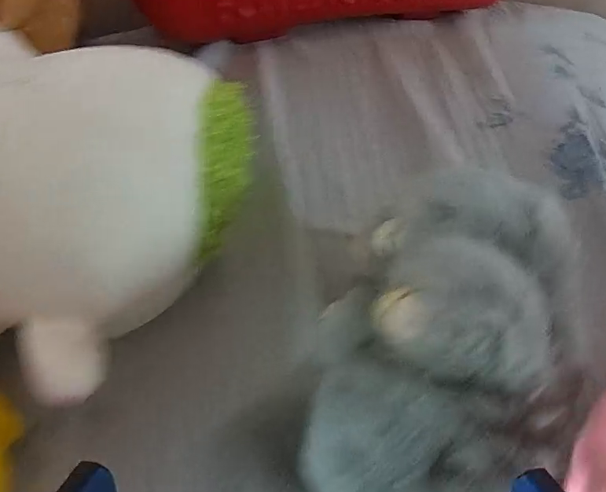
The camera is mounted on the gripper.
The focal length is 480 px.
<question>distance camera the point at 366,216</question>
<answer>30.2 centimeters</answer>
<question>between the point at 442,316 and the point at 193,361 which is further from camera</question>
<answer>The point at 193,361</answer>
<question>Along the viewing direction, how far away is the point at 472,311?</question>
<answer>16.4 centimeters</answer>
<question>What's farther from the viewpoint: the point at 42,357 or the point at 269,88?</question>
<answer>The point at 269,88</answer>
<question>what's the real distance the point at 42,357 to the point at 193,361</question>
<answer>8.1 centimeters</answer>
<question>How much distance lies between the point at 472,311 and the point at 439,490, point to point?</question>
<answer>6.7 centimeters</answer>
